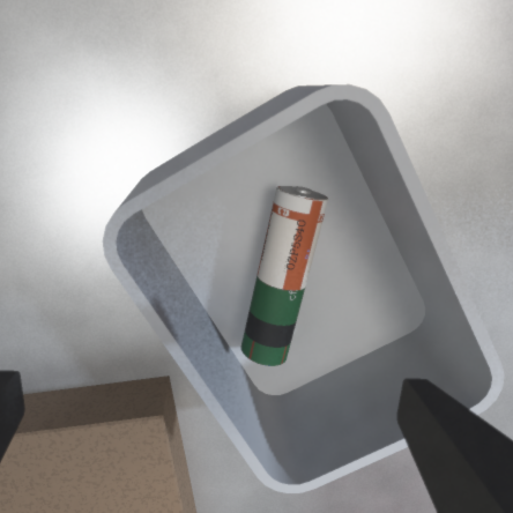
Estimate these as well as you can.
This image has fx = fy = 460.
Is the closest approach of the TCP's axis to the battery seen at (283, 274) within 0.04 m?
yes
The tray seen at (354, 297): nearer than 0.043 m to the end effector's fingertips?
no
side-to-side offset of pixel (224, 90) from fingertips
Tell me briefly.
Roughly 0.003 m right for pixel (224, 90).
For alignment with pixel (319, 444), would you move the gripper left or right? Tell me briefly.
Should be right.
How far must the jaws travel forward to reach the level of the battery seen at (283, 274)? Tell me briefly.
Estimated 0.067 m.
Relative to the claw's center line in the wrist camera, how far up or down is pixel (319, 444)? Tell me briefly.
Nudge it 0.061 m down.
